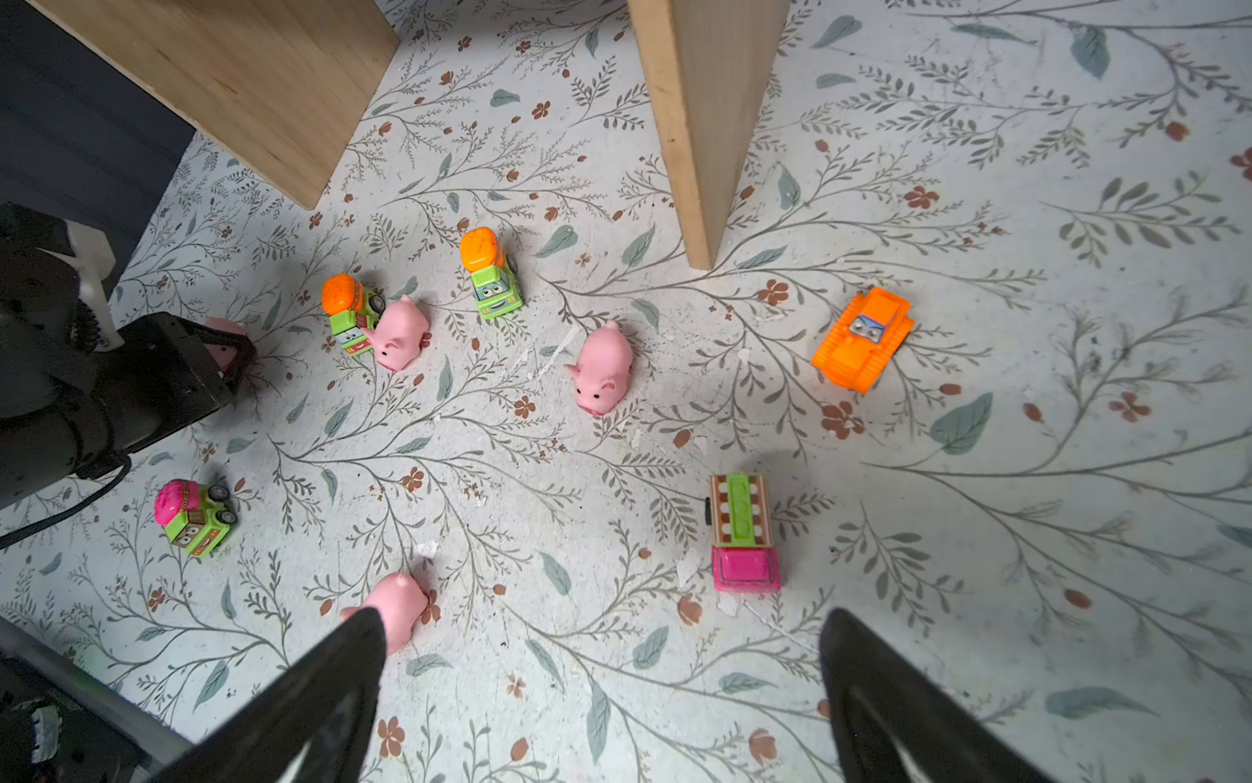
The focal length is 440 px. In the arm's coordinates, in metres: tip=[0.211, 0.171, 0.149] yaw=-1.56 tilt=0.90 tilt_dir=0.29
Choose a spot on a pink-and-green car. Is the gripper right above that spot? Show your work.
Pink-and-green car: pixel (193, 519)
Going straight down, the gripper lands at: (690, 596)
Gap right in the picture: about -0.339 m
Gap up in the picture: about 0.044 m
Picture right, in the arm's axes = (cos(yaw), sin(yaw)) = (cos(-1.56), sin(-1.56)) = (0.011, -1.000)
Picture up, in the arm's axes = (-sin(yaw), cos(yaw)) = (1.000, 0.011)
Move = gap right * picture right + gap up * picture up = -0.339 * (0.011, -1.000) + 0.044 * (1.000, 0.011) = (0.040, 0.339) m
New position = tip + move = (0.211, 0.171) + (0.040, 0.339) = (0.251, 0.510) m
Distance to move = sqrt(0.040^2 + 0.339^2) = 0.341 m
Lined up (within 0.02 m)? 0.341 >= 0.02, so no
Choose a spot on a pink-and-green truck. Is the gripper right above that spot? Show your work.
Pink-and-green truck: pixel (744, 532)
Going straight down, the gripper lands at: (690, 596)
Gap right in the picture: about 0.029 m
Gap up in the picture: about 0.026 m
Picture right, in the arm's axes = (cos(yaw), sin(yaw)) = (cos(-1.56), sin(-1.56)) = (0.011, -1.000)
Picture up, in the arm's axes = (-sin(yaw), cos(yaw)) = (1.000, 0.011)
Move = gap right * picture right + gap up * picture up = 0.029 * (0.011, -1.000) + 0.026 * (1.000, 0.011) = (0.026, -0.029) m
New position = tip + move = (0.211, 0.171) + (0.026, -0.029) = (0.237, 0.142) m
Distance to move = sqrt(0.026^2 + (-0.029)^2) = 0.039 m
Lined up (within 0.02 m)? 0.039 >= 0.02, so no
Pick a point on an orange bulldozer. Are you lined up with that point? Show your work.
Orange bulldozer: pixel (863, 337)
Going straight down, the gripper lands at: (690, 596)
Gap right in the picture: about 0.091 m
Gap up in the picture: about 0.105 m
Picture right, in the arm's axes = (cos(yaw), sin(yaw)) = (cos(-1.56), sin(-1.56)) = (0.011, -1.000)
Picture up, in the arm's axes = (-sin(yaw), cos(yaw)) = (1.000, 0.011)
Move = gap right * picture right + gap up * picture up = 0.091 * (0.011, -1.000) + 0.105 * (1.000, 0.011) = (0.106, -0.090) m
New position = tip + move = (0.211, 0.171) + (0.106, -0.090) = (0.317, 0.081) m
Distance to move = sqrt(0.106^2 + (-0.090)^2) = 0.139 m
Lined up (within 0.02 m)? 0.139 >= 0.02, so no
